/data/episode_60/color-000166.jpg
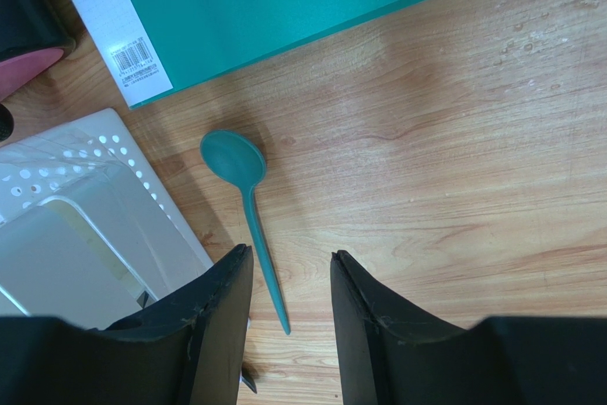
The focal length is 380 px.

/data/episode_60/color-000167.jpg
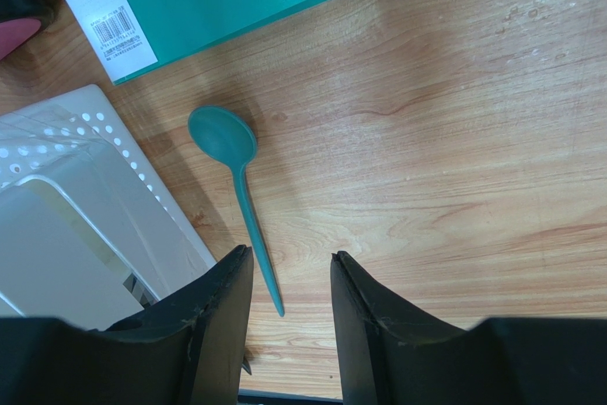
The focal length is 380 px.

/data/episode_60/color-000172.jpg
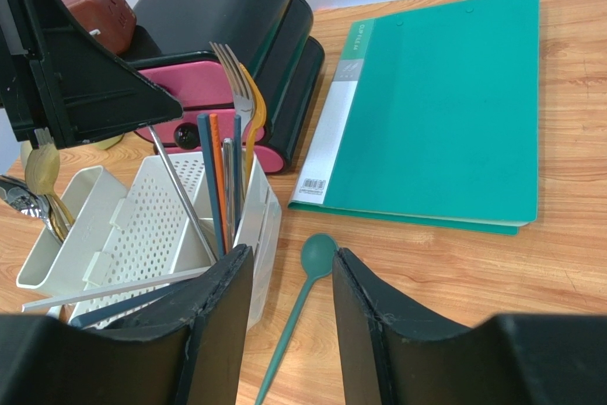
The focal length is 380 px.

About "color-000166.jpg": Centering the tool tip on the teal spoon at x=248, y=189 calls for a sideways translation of three centimetres left.
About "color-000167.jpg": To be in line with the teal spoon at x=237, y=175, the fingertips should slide three centimetres left.
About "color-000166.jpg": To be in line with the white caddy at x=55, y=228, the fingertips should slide ten centimetres left.
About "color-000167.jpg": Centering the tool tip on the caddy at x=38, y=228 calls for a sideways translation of eleven centimetres left.
